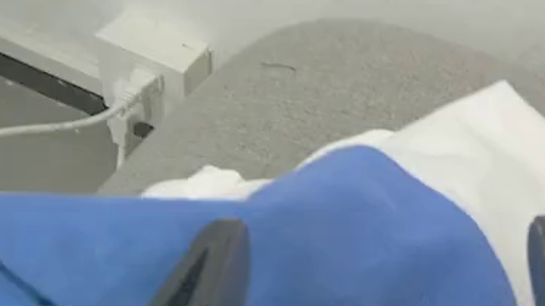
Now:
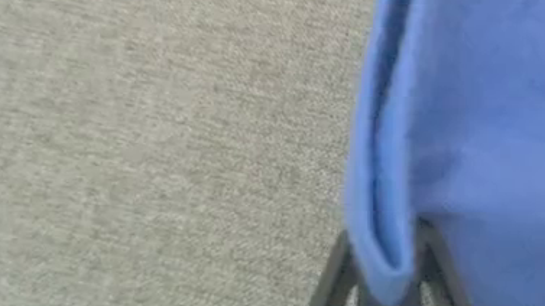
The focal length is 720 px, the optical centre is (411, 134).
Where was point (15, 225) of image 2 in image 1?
out of view
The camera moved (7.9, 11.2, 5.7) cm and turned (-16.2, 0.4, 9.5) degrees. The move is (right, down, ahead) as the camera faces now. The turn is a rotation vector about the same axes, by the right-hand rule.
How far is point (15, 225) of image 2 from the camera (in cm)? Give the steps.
Match in image 1: out of view, so can't triangulate
Depth by eye ≈ 14.8 cm
